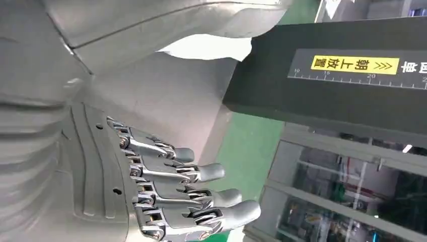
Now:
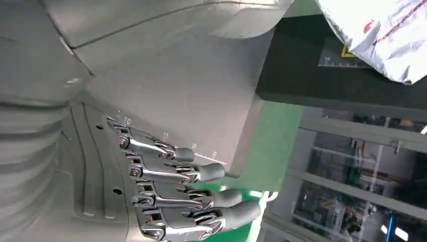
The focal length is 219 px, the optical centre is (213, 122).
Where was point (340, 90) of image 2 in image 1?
[308, 104]
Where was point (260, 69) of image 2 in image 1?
[229, 79]
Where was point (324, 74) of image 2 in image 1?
[292, 87]
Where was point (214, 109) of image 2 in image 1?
[171, 118]
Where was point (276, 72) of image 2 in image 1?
[246, 83]
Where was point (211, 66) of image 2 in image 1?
[167, 71]
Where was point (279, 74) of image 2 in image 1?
[248, 84]
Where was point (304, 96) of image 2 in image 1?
[272, 108]
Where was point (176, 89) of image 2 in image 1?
[119, 94]
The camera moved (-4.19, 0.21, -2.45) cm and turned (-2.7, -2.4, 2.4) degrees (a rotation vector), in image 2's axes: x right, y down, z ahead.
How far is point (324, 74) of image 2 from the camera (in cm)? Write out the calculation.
In image 1: (292, 87)
Lens distortion: small
Corrected for the turn = (292, 87) rotated by (2.7, 2.4, -2.4) degrees = (302, 72)
Disparity in x = 302 - 324 = -22 px
Pixels from centre = 302 - 213 = 89 px
Depth = (focal length * move right - pixels from centre * move ahead) / disparity = (219 * (-4.19) - 89 * (-2.45)) / (-22) = (-917.61 - (-218.05)) / (-22) = -699.56 / (-22) = 31.8 cm
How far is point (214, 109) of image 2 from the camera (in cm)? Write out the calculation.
In image 1: (171, 118)
Lens distortion: small
Corrected for the turn = (171, 118) rotated by (2.7, 2.4, -2.4) degrees = (180, 109)
Disparity in x = 180 - 214 = -34 px
Pixels from centre = 180 - 213 = -33 px
Depth = (focal length * move right - pixels from centre * move ahead) / disparity = (219 * (-4.19) - (-33) * (-2.45)) / (-34) = (-917.61 - 80.85) / (-34) = -998.46 / (-34) = 29.4 cm
